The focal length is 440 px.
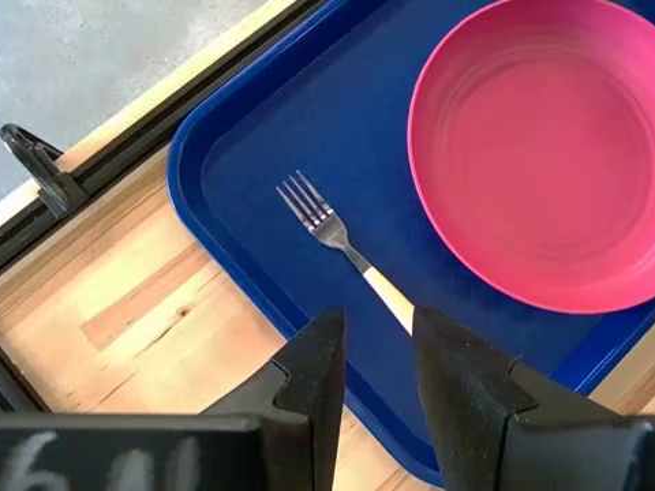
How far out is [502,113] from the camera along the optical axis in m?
0.36

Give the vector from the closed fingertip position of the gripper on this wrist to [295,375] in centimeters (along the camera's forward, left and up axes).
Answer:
(-3.9, 1.9, -0.1)

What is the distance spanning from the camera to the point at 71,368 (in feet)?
1.08

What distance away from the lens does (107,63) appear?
1.26 metres

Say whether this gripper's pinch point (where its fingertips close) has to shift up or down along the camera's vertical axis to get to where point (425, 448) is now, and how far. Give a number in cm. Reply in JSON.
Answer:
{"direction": "down", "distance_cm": 12.9}

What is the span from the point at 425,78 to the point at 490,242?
0.433 ft

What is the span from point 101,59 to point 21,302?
115.5cm

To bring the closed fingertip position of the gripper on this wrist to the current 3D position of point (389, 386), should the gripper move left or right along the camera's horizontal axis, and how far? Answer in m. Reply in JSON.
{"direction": "right", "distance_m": 0.033}

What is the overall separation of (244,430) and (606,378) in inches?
15.41

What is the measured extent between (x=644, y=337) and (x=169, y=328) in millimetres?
376

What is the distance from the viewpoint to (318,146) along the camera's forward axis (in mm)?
356

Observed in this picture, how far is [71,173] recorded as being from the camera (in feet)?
1.09

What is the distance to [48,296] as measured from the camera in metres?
0.34

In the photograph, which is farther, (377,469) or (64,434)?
(377,469)

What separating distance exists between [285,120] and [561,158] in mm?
226

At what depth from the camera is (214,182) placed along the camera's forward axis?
13.75 inches

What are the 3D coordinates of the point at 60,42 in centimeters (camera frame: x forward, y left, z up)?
(126.0, 74.9, 56.9)

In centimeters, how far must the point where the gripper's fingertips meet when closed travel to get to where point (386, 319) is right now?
23.4

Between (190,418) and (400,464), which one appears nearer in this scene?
(190,418)

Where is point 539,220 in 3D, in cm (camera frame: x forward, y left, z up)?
(34.2, -16.8, 2.0)

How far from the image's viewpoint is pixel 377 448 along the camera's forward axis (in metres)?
0.33

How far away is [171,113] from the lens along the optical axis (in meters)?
0.35

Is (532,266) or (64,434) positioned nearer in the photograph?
(64,434)

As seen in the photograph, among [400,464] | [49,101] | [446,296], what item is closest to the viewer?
[400,464]

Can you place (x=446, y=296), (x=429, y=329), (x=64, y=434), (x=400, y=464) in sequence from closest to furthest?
1. (x=64, y=434)
2. (x=429, y=329)
3. (x=400, y=464)
4. (x=446, y=296)

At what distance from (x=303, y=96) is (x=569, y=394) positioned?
13.24 inches

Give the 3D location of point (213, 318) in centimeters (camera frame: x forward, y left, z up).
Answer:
(33.8, 8.6, -5.6)
